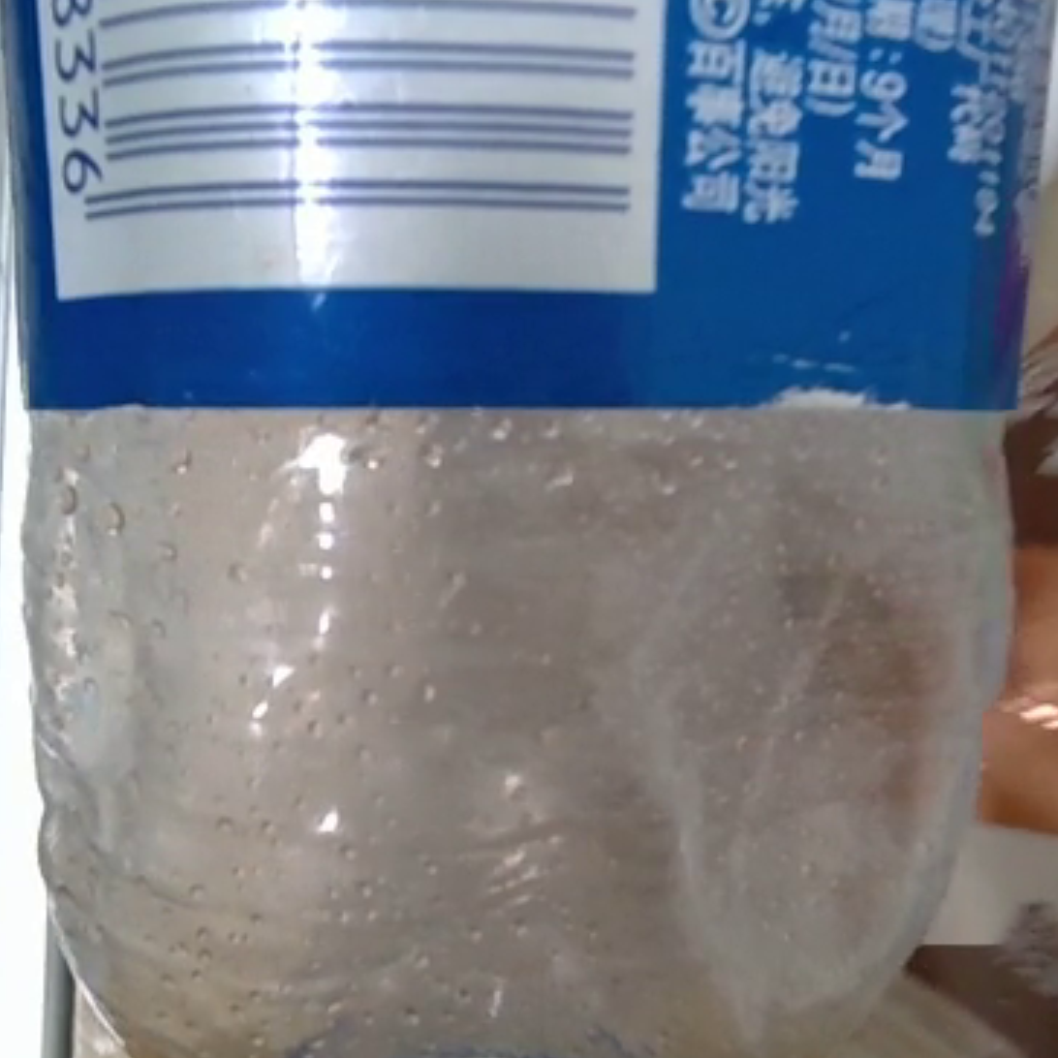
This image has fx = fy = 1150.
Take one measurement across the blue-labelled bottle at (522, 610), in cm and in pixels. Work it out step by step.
True size ≈ 6.2 cm
Endpoints: (24, 610), (1007, 610)
Size in the image = 1007 - 24 = 983 px
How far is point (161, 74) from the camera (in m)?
0.056
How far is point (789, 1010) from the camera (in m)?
0.066
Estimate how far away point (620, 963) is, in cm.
6.2
